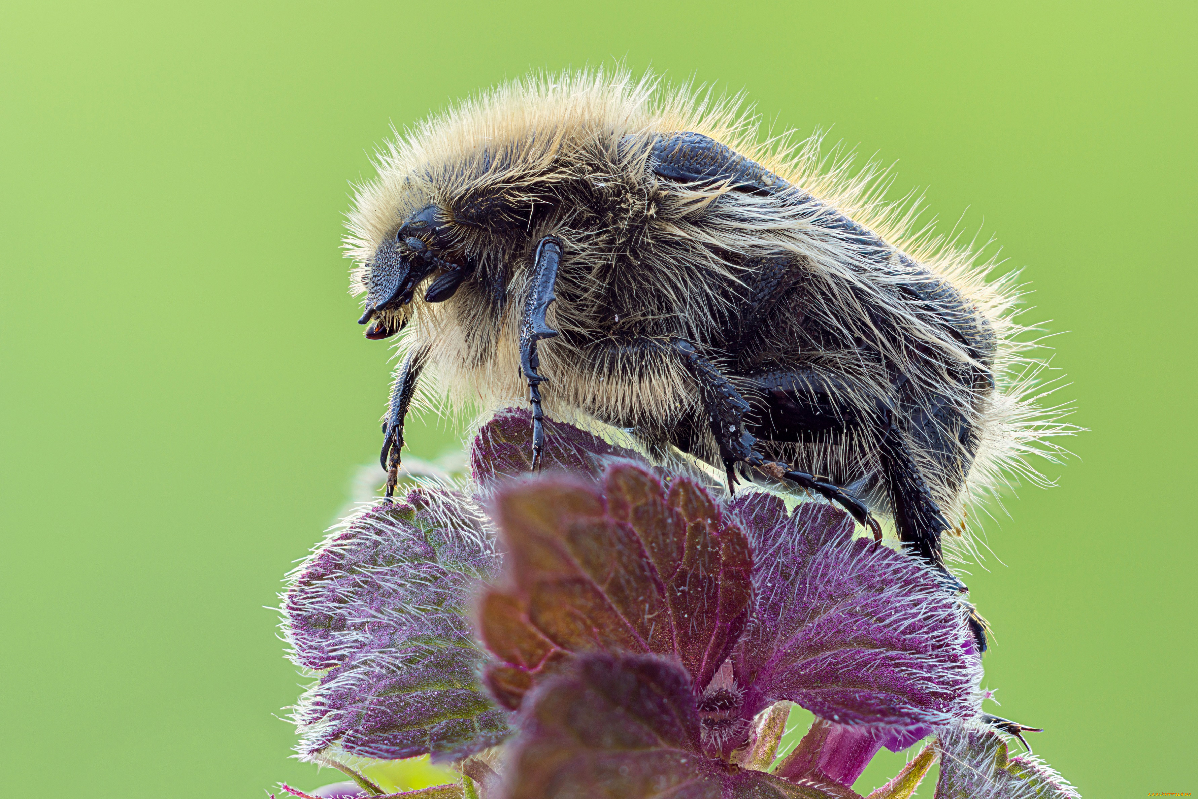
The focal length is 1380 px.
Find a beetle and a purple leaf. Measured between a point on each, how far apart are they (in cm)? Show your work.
Beetle: at (691, 301), depth ≈ 2.3 cm
Purple leaf: at (395, 632), depth ≈ 1.8 cm
Difference in the image plane ≈ 0.6 cm
Depth difference = 2.3 - 1.8 = 0.5 cm
Distance = √(difference in the image plane² + depth difference²) = √(0.6² + 0.5²) = 0.8 cm
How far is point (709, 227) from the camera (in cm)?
2.3
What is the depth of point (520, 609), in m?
0.016
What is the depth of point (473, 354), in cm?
2.5
